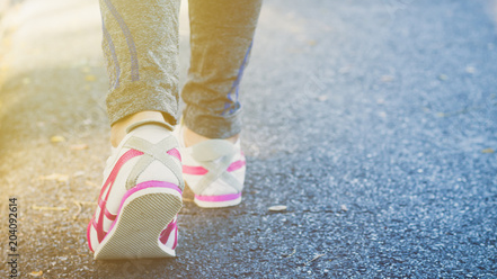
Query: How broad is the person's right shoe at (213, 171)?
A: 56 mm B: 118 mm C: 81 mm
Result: C
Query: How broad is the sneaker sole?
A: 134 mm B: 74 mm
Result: B
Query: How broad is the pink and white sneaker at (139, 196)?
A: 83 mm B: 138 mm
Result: A
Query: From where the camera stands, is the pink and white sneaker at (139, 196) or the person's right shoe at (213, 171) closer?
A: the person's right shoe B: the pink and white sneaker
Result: B
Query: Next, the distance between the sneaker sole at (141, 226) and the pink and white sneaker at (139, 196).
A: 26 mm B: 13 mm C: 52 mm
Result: C
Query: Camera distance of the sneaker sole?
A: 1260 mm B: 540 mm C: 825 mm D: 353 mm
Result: C
